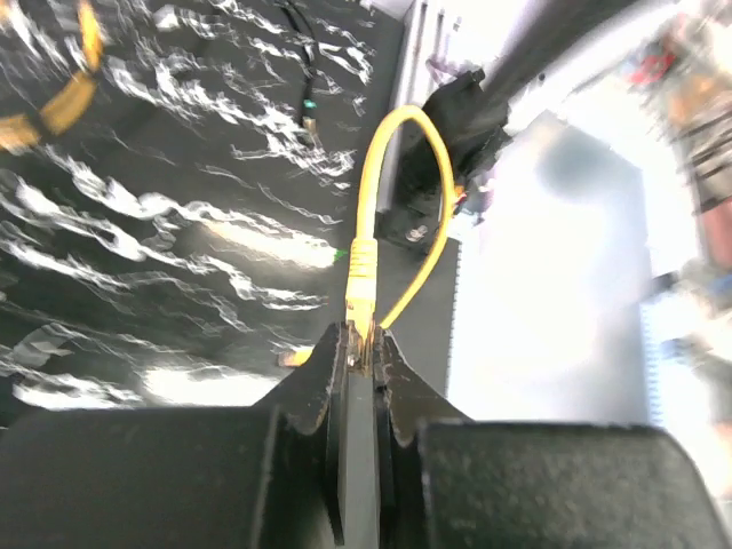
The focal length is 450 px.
depth from camera for the plug @ (361, 300)
=> In camera coordinates, the plug @ (361, 300) has a depth of 13.9 centimetres.
I'd like to know which is nearer the camera: the spot at (120, 378) or the spot at (423, 391).
=> Between the spot at (120, 378) and the spot at (423, 391), the lens is nearest to the spot at (423, 391).
From where this photo was taken, how far away is the spot at (606, 336)?
=> Looking through the camera, the spot at (606, 336) is about 60.8 centimetres away.
Camera-to-spot at (66, 295) range?
=> The camera's distance to the spot at (66, 295) comes out to 35.5 centimetres.
For this image, determine the depth of the spot at (316, 48).
=> The spot at (316, 48) is at a depth of 55.0 centimetres.
